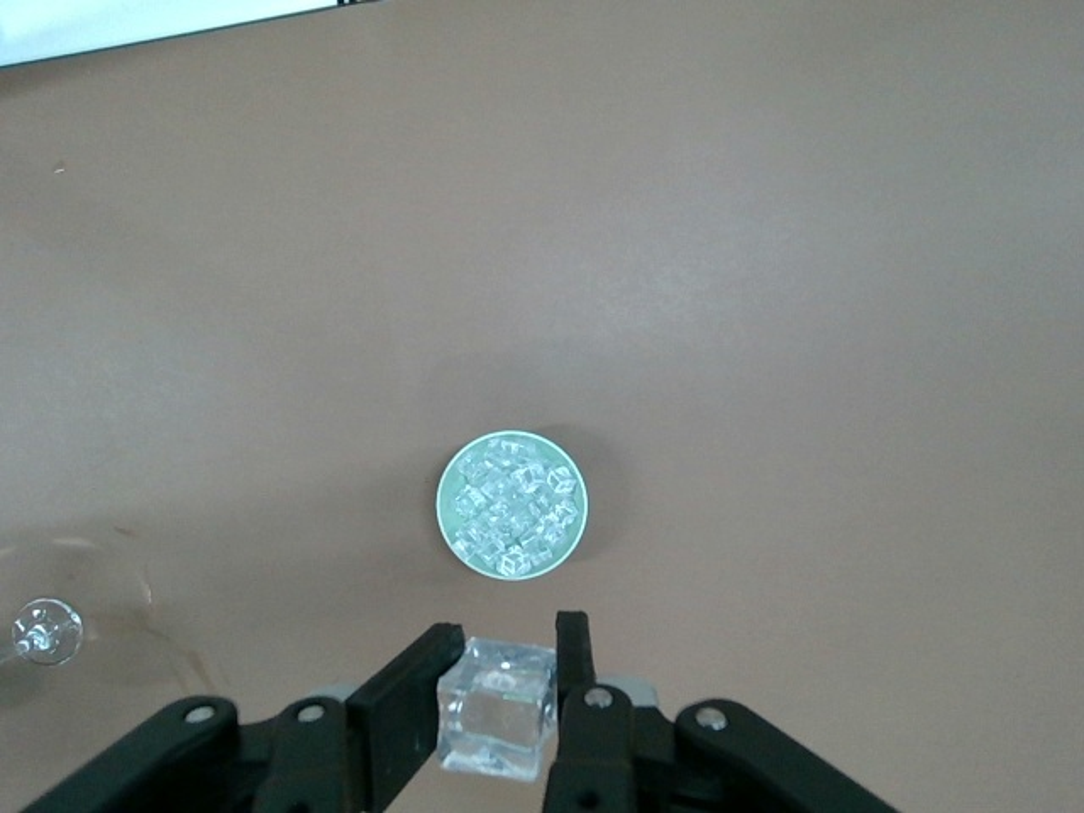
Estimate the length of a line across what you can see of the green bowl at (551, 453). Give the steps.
True size ≈ 13.5 cm
Edge pixels: (437, 505), (586, 505)
Apparent size = 586 - 437 = 149 px
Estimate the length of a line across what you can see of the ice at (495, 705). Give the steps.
True size ≈ 2.8 cm
Edge pixels: (487, 773), (504, 642)
Apparent size = √((504 - 487)² + (773 - 642)²) = 132 px
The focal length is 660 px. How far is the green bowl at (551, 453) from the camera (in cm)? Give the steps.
Distance from the camera = focal length · true size / apparent size = 660 · 13.5 / 149 = 59.8 cm
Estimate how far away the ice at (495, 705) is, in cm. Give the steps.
Distance from the camera = focal length · true size / apparent size = 660 · 2.8 / 132 = 14.0 cm
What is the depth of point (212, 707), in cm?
11.0
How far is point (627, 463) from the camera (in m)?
0.628
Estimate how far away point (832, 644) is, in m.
0.635
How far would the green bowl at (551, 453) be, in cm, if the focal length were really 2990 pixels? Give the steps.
Distance from the camera = focal length · true size / apparent size = 2990 · 13.5 / 149 = 270.9 cm
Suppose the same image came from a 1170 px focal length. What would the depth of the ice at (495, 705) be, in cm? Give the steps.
Distance from the camera = focal length · true size / apparent size = 1170 · 2.8 / 132 = 24.8 cm
